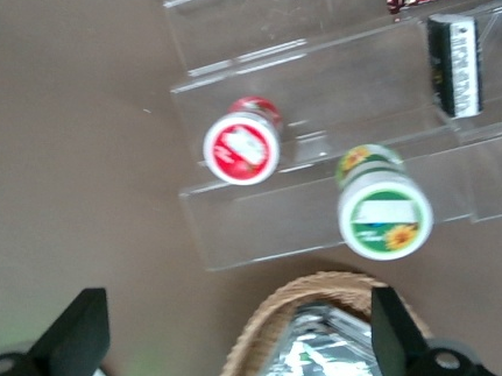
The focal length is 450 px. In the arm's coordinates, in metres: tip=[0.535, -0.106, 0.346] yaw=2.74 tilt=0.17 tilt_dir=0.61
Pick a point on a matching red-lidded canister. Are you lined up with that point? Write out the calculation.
Matching red-lidded canister: pixel (241, 148)
Going straight down, the gripper lands at: (281, 134)
Error right in the picture ≈ -0.030 m
Error up in the picture ≈ -0.008 m
Picture right, in the arm's axes = (cos(yaw), sin(yaw)) = (cos(2.74), sin(2.74)) = (-0.920, 0.391)
Picture up, in the arm's axes = (-sin(yaw), cos(yaw)) = (-0.391, -0.920)
Move = error right × picture right + error up × picture up = -0.030 × (-0.920, 0.391) + (-0.008) × (-0.391, -0.920) = (0.031, -0.004) m
Target = tip + move = (0.535, -0.106) + (0.031, -0.004) = (0.566, -0.110) m
Length of the move = √(0.031² + (-0.004)²) = 0.031 m
Lined up (within 0.02 m)? 0.031 ≥ 0.02, so no
